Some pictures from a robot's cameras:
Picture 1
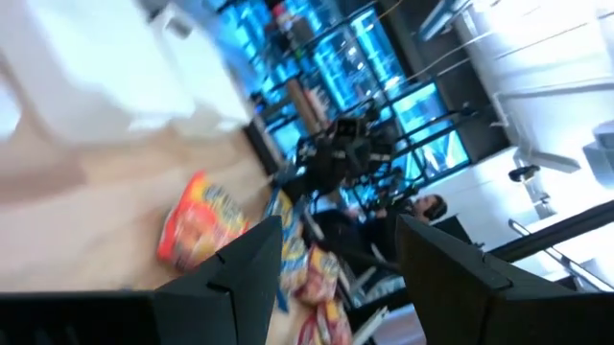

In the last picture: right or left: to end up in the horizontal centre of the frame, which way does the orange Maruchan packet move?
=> Right.
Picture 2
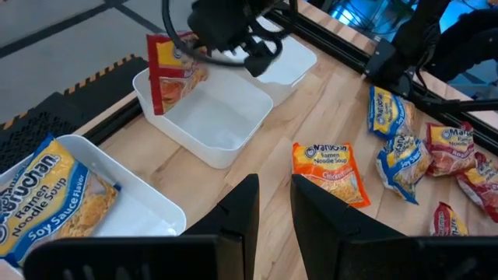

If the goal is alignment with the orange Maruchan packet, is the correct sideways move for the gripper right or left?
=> Right.
